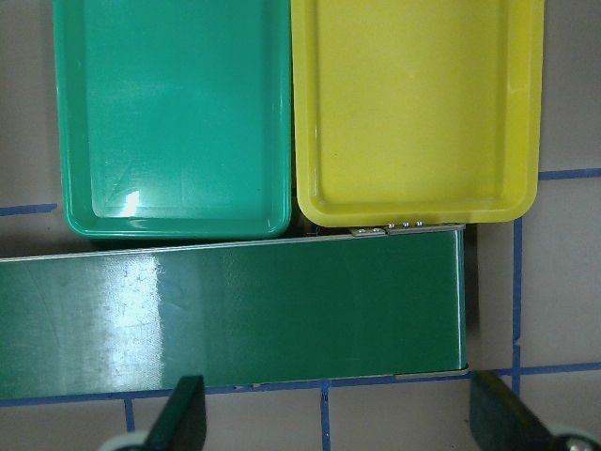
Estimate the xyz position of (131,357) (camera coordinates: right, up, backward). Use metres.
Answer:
(-0.182, -0.141, -0.465)

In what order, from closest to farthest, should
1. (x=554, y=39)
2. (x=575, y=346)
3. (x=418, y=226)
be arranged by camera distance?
1. (x=418, y=226)
2. (x=554, y=39)
3. (x=575, y=346)

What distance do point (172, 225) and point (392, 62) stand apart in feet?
1.016

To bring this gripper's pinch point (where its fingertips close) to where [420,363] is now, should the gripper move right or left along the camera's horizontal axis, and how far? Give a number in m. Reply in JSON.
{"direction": "right", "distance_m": 0.113}

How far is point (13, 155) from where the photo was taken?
504mm

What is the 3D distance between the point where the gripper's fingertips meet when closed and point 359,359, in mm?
318

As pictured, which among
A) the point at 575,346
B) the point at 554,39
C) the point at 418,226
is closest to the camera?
the point at 418,226

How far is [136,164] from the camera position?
50.3 centimetres

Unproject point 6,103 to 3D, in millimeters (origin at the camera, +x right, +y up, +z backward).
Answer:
(-338, 139, -494)

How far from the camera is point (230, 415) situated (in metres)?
0.549

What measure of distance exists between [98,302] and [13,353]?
0.114 metres

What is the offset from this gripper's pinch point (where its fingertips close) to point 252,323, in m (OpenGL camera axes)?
(-0.065, -0.045, -0.298)

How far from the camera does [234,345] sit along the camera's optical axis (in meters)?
0.461

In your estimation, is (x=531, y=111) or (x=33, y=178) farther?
(x=33, y=178)

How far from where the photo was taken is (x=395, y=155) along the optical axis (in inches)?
19.79

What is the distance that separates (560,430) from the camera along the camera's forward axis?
1.801ft

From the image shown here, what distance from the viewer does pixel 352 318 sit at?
18.00 inches

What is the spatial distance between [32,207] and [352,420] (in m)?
0.466

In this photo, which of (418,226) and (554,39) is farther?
(554,39)

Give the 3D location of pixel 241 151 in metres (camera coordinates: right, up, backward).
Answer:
(-0.070, 0.085, -0.501)

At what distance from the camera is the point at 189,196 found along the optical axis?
20.01 inches

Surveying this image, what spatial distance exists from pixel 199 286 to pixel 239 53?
0.259 meters

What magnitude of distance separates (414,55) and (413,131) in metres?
0.082

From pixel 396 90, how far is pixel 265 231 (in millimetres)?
217

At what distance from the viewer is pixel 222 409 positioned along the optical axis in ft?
1.798

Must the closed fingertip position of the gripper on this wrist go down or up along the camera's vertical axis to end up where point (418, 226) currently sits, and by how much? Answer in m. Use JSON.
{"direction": "up", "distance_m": 0.056}
